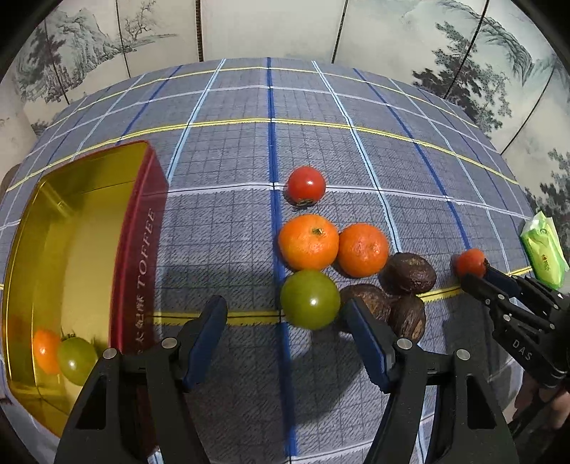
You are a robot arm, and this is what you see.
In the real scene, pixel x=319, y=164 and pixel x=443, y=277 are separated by 16.5 centimeters, point to point.
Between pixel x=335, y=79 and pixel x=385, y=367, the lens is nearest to pixel x=385, y=367.
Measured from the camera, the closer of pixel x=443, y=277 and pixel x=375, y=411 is pixel x=375, y=411.
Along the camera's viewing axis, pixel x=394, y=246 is 17.3 centimeters out.
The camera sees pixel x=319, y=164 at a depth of 20.7 centimeters.
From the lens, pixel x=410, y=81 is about 58.2 centimeters away.
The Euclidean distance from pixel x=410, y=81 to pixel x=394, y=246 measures 85.6 centimeters.
